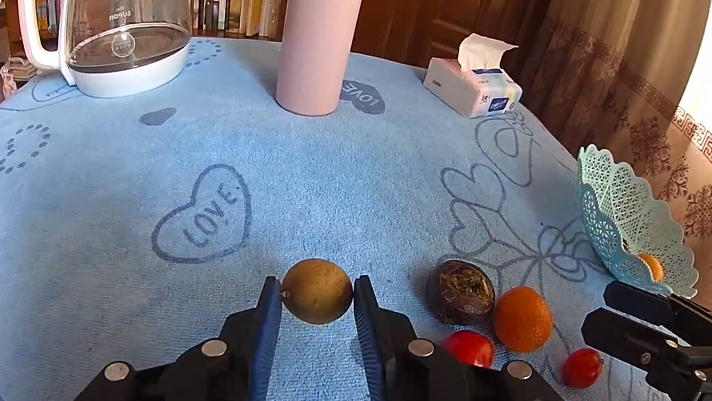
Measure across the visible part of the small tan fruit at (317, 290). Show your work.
True size ≈ 2.6 cm
Edge pixels: (317, 259), (317, 324)
Size in pixels = 324 − 259 = 65 px
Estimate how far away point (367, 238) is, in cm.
20.7
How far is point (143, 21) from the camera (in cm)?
25.9
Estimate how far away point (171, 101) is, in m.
0.282
